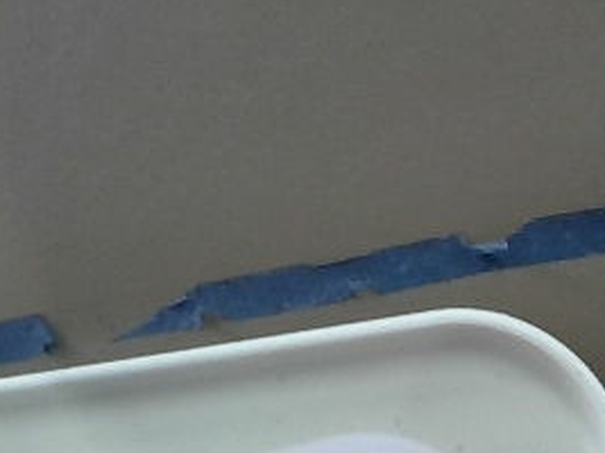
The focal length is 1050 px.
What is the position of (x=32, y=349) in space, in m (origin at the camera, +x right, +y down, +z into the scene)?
(-0.064, 0.029, 0.266)

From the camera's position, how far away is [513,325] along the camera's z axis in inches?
8.65

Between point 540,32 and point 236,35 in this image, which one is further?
point 236,35

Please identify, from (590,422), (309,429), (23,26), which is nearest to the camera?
(590,422)

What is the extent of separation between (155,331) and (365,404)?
2.13 inches

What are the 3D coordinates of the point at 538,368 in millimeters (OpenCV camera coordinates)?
(50, 30, 221)

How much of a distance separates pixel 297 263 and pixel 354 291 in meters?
0.015

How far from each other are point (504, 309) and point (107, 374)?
9.3 cm

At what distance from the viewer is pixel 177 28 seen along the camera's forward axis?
25.2 cm

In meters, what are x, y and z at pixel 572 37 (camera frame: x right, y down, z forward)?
(0.059, -0.042, 0.225)

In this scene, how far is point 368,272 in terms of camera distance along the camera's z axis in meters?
0.240

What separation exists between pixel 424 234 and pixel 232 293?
4.8 centimetres

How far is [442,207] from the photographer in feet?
0.770

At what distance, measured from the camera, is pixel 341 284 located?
9.54 inches

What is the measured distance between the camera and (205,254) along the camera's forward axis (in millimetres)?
252

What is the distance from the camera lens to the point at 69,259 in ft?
0.859

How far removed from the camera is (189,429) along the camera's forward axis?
0.251 m

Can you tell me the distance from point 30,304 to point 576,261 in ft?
0.429

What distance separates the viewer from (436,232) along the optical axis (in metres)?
0.235

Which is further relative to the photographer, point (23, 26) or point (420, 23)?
point (23, 26)

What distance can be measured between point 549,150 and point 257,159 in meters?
0.068

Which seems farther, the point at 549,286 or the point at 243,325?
the point at 243,325

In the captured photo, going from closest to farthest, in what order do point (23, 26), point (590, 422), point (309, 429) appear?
point (590, 422) < point (309, 429) < point (23, 26)
